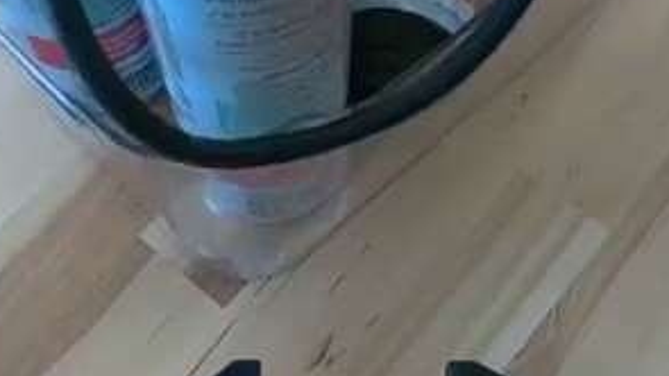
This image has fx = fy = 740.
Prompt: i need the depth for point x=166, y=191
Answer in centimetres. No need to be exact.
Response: 27 centimetres.

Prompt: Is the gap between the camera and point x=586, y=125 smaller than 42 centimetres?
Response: Yes.

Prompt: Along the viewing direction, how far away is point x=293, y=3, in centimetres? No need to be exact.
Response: 17 centimetres.

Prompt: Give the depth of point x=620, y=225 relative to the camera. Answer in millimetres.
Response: 270 millimetres.

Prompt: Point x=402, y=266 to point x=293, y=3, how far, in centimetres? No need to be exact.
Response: 12 centimetres.

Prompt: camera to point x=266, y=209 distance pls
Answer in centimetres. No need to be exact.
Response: 26 centimetres.

